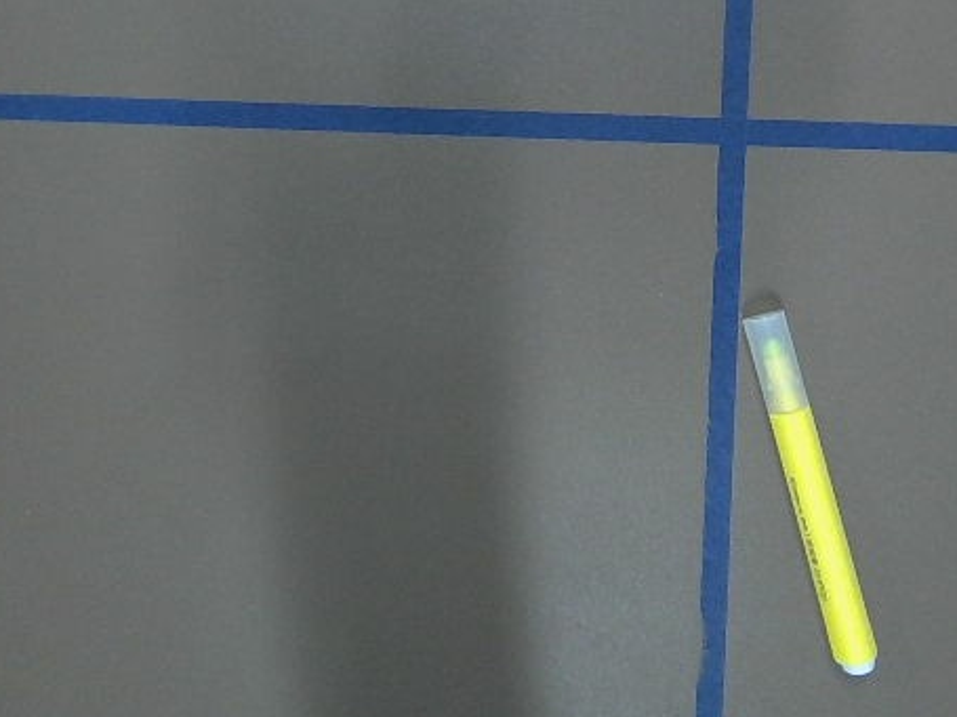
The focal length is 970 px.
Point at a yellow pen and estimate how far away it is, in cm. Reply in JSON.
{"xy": [766, 331], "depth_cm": 36.1}
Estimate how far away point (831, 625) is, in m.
0.36
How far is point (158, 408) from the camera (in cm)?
37.8
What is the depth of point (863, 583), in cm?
36.6
